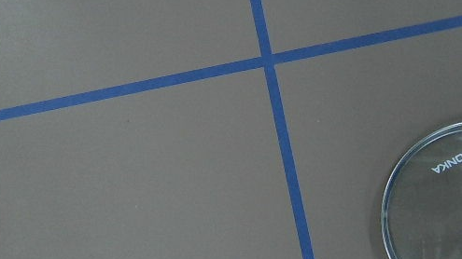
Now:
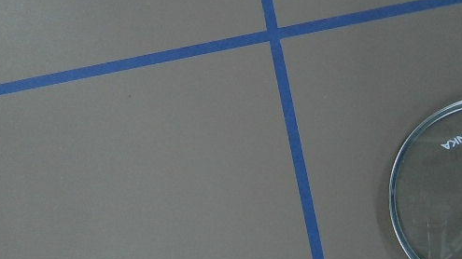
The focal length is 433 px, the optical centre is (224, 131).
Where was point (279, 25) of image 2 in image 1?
[273, 51]
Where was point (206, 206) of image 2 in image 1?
[203, 228]
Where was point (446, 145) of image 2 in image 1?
[436, 169]
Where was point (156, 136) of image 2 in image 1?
[154, 160]
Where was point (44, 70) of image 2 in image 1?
[44, 96]
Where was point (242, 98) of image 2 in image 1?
[237, 122]
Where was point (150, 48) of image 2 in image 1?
[148, 74]
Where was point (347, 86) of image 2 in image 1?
[340, 110]
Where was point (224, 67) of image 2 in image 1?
[220, 92]
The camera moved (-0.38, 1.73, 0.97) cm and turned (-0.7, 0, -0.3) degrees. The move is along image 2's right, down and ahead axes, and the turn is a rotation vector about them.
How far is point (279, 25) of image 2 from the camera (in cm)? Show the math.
Same point in image 1: (273, 51)
Lens distortion: small
Corrected for the turn = (273, 51) rotated by (0.7, 0, 0.3) degrees = (274, 46)
Shift in y = 46 - 25 = 21 px
Pixels from centre = 46 - 131 = -85 px
Depth = (focal length * move down - pixels from centre * move ahead) / shift = (433 * 1.73 - (-85) * 0.97) / 21 = (749.09 - (-82.45)) / 21 = 831.54 / 21 = 39.6 cm
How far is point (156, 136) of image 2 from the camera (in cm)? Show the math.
Same point in image 1: (154, 160)
Lens distortion: small
Corrected for the turn = (154, 160) rotated by (0.7, 0, 0.3) degrees = (154, 154)
Shift in y = 154 - 136 = 18 px
Pixels from centre = 154 - 131 = 23 px
Depth = (focal length * move down - pixels from centre * move ahead) / shift = (433 * 1.73 - 23 * 0.97) / 18 = (749.09 - 22.31) / 18 = 726.78 / 18 = 40.4 cm
